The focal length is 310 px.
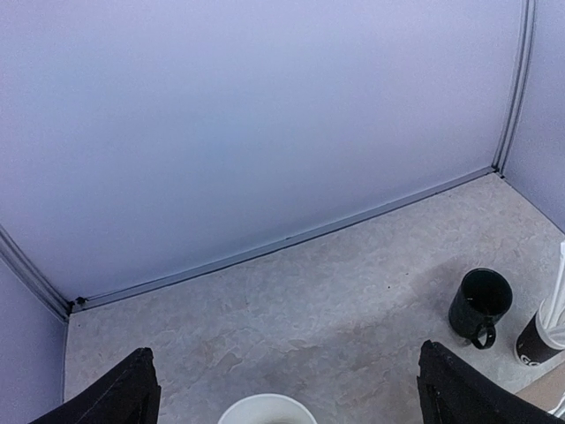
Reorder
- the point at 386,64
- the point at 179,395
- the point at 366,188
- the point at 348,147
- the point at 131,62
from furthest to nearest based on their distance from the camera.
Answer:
the point at 366,188 > the point at 348,147 > the point at 386,64 > the point at 179,395 > the point at 131,62

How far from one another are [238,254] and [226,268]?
0.129ft

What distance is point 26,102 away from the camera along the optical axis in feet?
1.076

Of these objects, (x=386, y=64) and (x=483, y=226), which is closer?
(x=386, y=64)

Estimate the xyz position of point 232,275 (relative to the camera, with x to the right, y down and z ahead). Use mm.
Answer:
(-97, 119, 585)

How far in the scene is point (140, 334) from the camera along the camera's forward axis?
1.637ft

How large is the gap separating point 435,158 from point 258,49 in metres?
0.482

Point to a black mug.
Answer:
(482,306)

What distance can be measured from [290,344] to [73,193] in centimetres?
43.8

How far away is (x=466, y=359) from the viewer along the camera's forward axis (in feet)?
1.290

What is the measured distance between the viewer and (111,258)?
54.7 cm

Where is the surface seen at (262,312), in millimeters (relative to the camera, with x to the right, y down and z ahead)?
(-36, 170, 516)

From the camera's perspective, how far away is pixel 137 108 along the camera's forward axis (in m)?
0.405

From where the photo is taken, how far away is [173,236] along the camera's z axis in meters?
0.565

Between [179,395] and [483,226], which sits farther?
[483,226]

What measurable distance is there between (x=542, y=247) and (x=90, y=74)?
895mm

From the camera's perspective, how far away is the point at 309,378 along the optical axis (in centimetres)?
41.8

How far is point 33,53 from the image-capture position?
294 millimetres
